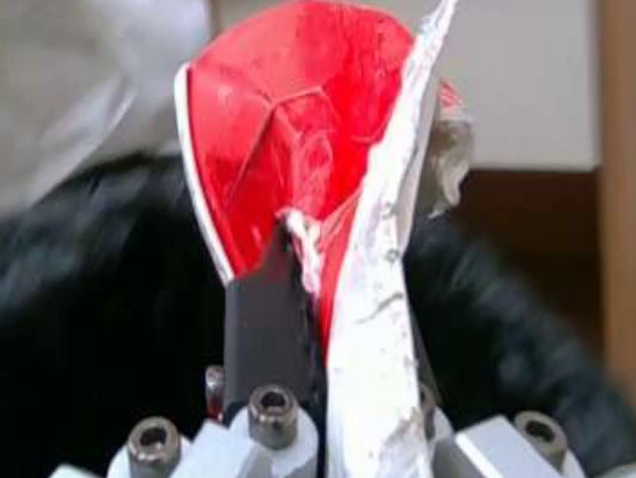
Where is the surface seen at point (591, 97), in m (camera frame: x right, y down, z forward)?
(0.182, -0.071, 0.423)

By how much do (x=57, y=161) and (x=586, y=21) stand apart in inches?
17.45

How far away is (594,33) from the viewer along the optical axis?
1.331 ft

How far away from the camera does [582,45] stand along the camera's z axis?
16.27 inches

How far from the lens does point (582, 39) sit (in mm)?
411

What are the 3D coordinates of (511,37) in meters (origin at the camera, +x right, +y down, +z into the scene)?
(0.135, -0.107, 0.439)

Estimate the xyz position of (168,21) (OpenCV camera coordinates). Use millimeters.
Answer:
(-174, -190, 676)

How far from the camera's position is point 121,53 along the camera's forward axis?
51.5 cm

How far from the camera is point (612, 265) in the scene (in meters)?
0.451

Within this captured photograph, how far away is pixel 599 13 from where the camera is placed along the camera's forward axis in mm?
400

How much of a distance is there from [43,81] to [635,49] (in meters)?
0.437

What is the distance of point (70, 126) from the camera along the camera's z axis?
539 millimetres

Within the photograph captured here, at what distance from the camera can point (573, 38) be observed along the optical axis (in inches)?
16.31

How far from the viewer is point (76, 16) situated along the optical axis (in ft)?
1.528
